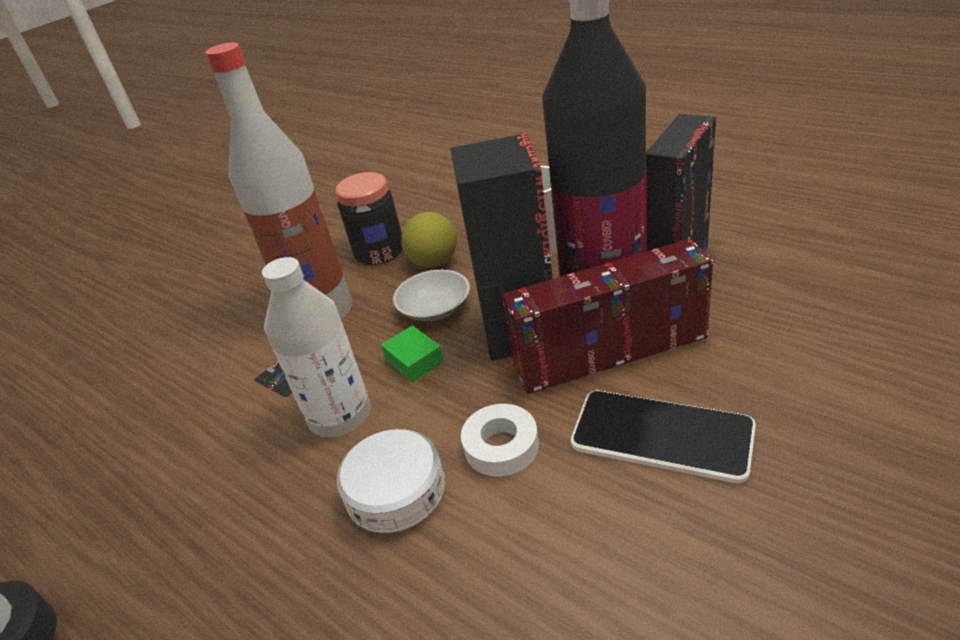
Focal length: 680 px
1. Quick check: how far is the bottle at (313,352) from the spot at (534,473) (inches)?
8 inches
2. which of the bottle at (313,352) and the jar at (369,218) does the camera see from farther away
The jar
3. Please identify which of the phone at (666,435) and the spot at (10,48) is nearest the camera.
The phone at (666,435)
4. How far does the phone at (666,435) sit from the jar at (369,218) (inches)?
17 inches
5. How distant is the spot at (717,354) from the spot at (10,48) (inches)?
99 inches
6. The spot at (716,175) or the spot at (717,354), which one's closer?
The spot at (717,354)
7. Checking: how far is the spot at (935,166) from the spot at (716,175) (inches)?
10 inches
